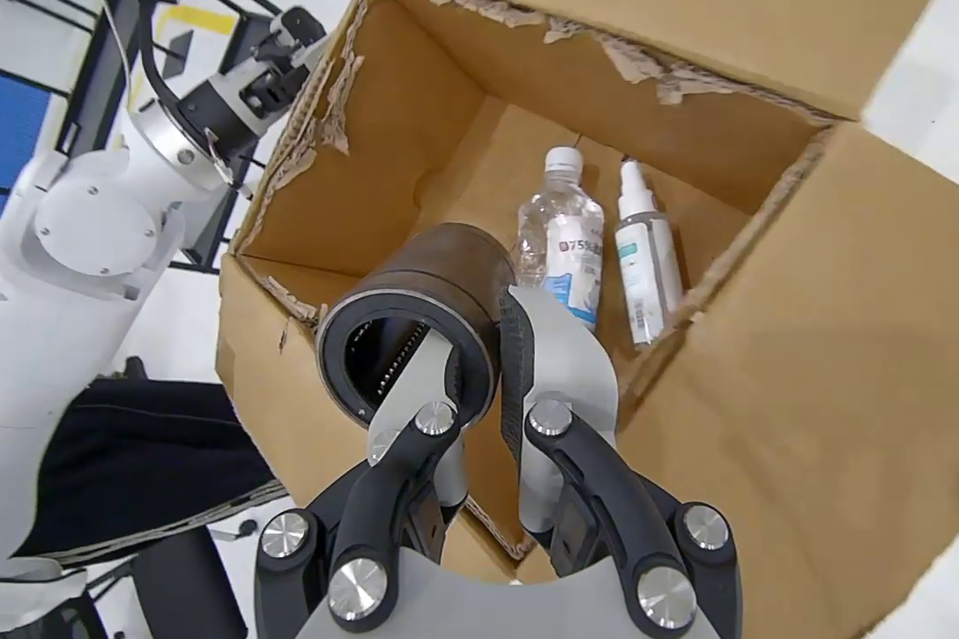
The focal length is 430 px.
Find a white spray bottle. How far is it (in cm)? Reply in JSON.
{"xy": [642, 268], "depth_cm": 29.2}
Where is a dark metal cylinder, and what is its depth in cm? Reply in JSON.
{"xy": [427, 291], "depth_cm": 11.5}
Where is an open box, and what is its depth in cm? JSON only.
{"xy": [870, 347], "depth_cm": 14.4}
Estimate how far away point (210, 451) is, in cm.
83.2
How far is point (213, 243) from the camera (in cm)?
127.5
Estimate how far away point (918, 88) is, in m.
0.26
